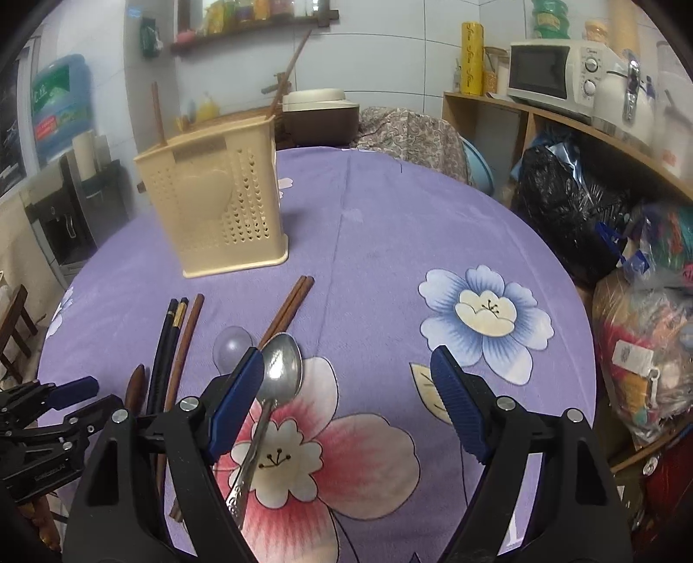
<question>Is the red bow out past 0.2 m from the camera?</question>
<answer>No red bow in this image</answer>
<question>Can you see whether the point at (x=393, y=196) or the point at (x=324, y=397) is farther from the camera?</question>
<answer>point at (x=393, y=196)</answer>
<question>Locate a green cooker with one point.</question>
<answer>Not visible</answer>
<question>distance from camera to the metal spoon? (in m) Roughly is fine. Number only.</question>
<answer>0.18</answer>
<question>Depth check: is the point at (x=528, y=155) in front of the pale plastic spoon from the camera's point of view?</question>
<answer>Nope</answer>
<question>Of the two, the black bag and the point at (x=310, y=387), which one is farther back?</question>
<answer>black bag</answer>
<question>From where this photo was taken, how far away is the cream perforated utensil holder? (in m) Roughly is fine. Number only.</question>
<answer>0.23</answer>
